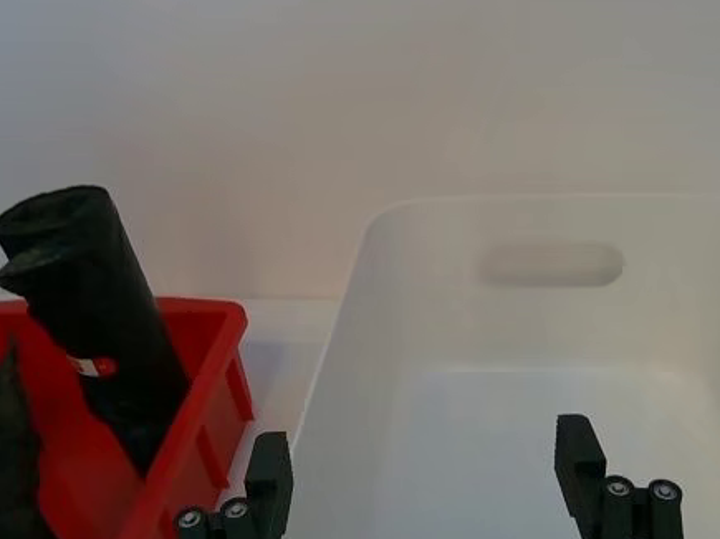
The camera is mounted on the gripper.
**I wonder if the spot at pixel (100, 417) is further away from the camera than the spot at pixel (467, 128).**
No.

**The spot at pixel (120, 407) — depth? A rough figure will do.**
32 cm.

**Estimate the distance that separates the spot at pixel (535, 237) and the spot at pixel (439, 35). A rough figure will do.**
12 cm.

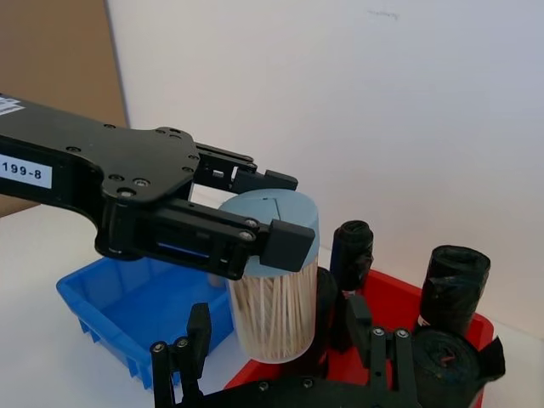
**I wonder if the spot at pixel (406, 65) is further away from the camera than the spot at pixel (76, 125).**
Yes.

**The spot at pixel (81, 301) — depth? A rough figure will do.**
36 cm.

**Estimate the distance that separates the spot at pixel (486, 292) and the spot at pixel (31, 146). A rough figure will do.**
51 cm.

